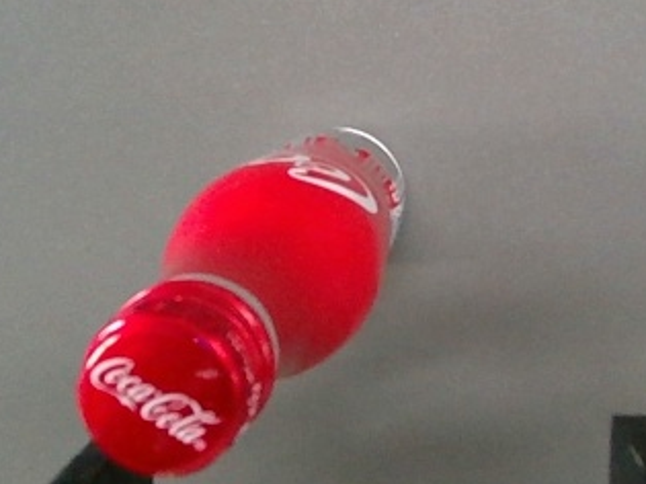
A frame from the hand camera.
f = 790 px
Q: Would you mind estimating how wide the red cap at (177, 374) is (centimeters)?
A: About 2.9 centimeters.
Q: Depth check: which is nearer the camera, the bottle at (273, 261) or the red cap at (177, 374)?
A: The red cap.
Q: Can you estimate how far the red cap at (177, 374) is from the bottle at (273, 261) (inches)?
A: About 1.5 inches.
